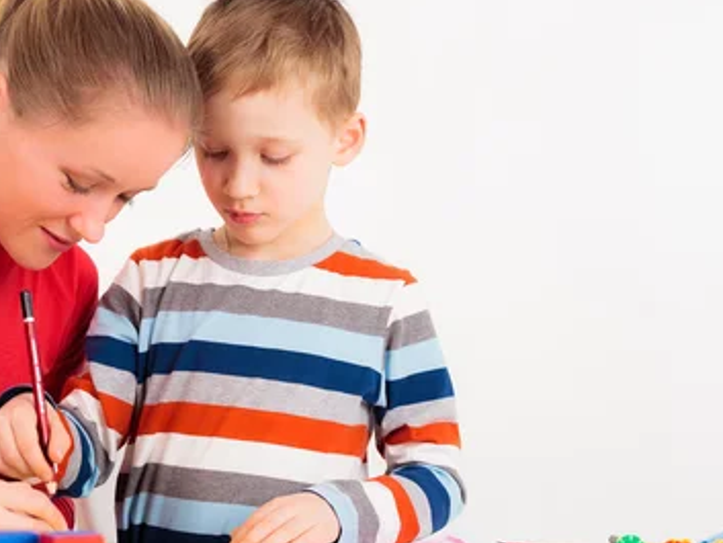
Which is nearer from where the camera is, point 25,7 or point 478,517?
point 25,7

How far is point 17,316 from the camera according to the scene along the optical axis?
1.38 meters

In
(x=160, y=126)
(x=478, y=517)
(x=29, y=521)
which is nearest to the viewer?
(x=29, y=521)

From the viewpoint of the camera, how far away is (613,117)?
7.56ft

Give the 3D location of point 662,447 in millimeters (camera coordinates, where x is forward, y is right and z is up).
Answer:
(2344, 490, -287)

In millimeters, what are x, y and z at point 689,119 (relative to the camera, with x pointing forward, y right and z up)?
(2377, 541, 251)

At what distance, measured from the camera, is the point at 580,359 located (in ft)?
7.49

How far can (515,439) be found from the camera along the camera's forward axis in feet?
7.27

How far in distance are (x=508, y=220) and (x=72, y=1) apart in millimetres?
1093

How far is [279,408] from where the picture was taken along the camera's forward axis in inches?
52.9

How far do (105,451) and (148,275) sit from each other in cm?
18

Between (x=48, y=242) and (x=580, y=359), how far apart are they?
47.2 inches

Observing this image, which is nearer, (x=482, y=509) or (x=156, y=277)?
(x=156, y=277)

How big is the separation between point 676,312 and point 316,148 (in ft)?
3.87

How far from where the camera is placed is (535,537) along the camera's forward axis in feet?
7.30

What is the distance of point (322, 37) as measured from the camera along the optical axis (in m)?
1.37

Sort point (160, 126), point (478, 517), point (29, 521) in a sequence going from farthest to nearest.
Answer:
point (478, 517)
point (160, 126)
point (29, 521)

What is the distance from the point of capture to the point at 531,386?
224 centimetres

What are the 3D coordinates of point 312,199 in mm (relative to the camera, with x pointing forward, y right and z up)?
(1356, -47, 69)

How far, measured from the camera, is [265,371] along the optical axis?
1.35 meters

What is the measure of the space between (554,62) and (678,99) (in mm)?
247

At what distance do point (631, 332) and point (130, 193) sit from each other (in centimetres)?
125

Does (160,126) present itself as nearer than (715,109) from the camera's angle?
Yes
